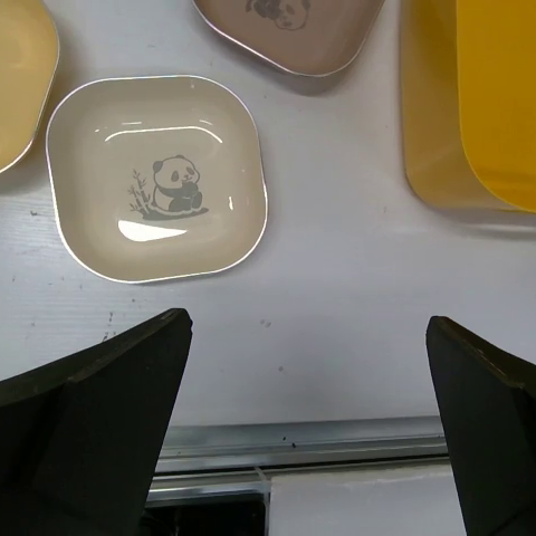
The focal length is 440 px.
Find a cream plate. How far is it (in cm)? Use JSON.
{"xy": [156, 172], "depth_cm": 33.9}
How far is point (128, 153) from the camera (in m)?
0.33
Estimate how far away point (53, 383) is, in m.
0.08
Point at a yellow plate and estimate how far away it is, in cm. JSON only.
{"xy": [12, 38], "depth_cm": 30.9}
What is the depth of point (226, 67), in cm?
35.1
